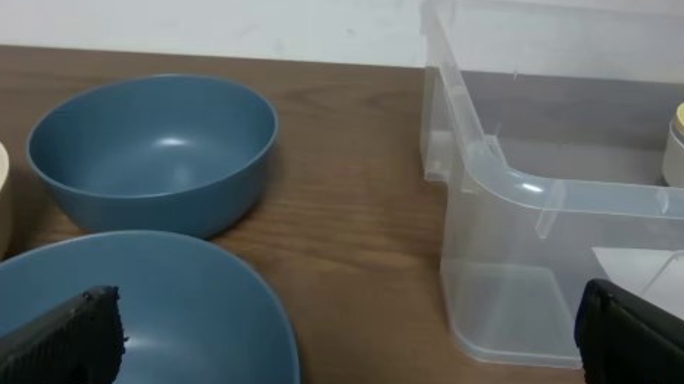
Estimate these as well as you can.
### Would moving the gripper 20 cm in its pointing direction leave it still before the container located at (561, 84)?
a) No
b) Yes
b

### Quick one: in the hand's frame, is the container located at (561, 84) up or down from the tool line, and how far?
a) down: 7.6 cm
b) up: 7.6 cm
a

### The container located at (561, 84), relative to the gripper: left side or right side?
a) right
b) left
a

